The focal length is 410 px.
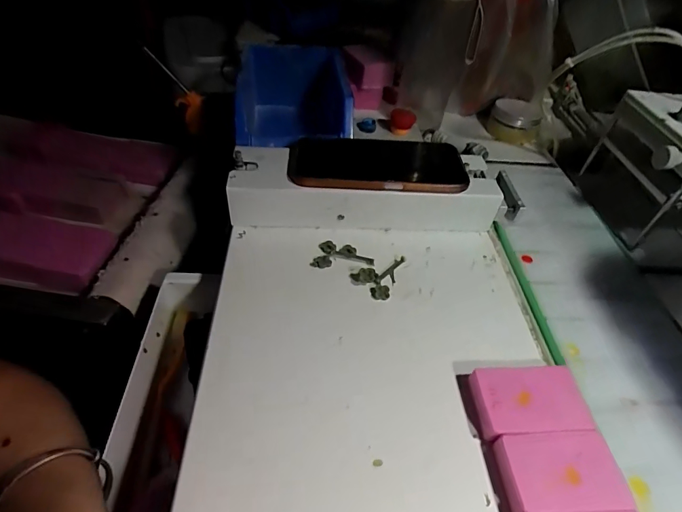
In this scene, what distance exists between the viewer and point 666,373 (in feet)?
1.00

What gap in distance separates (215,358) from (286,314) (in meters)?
0.07

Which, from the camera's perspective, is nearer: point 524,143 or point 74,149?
point 524,143

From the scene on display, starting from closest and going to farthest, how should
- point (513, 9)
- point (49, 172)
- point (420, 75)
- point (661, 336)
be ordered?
point (661, 336), point (513, 9), point (420, 75), point (49, 172)

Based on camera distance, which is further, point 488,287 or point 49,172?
point 49,172

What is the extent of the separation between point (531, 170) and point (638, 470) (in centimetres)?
34.1

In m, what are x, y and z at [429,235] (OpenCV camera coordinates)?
(0.087, -0.020, 0.400)

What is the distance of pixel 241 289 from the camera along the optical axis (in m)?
0.37

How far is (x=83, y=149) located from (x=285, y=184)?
44.4 centimetres

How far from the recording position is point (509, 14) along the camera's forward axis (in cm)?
46.1

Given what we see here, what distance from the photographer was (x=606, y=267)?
0.38 m

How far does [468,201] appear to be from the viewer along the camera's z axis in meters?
0.38

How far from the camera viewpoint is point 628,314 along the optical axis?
34.1 cm

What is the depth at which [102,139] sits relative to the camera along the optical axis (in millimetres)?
653

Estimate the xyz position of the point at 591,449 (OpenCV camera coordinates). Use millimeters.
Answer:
(152, 117, 248)

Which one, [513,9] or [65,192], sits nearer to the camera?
[513,9]

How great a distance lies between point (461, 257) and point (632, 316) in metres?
0.14

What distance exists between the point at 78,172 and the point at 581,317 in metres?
0.64

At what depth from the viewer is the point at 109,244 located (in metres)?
0.48

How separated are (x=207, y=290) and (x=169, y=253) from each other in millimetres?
93

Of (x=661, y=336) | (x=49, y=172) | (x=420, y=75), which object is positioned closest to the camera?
(x=661, y=336)

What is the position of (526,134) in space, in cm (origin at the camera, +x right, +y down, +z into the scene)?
(25.1, -16.3, 55.0)

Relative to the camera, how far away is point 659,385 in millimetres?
299
